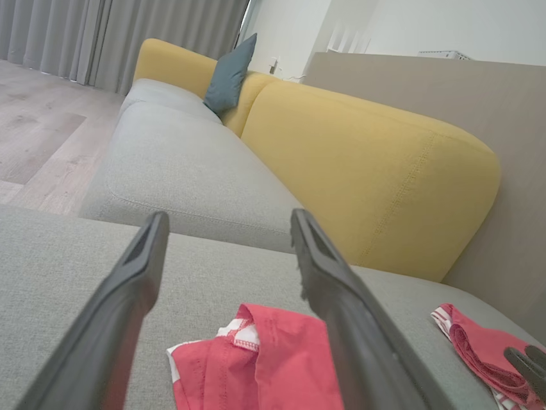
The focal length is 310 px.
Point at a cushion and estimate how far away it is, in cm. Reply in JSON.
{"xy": [180, 168], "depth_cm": 75.4}
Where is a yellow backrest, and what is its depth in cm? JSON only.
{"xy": [391, 174], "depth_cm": 69.2}
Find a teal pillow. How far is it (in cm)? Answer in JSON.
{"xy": [220, 101], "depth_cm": 190.5}
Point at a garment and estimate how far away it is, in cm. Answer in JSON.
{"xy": [263, 367], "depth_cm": 23.0}
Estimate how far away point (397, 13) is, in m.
1.598
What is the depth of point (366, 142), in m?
0.785
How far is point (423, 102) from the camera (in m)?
1.026
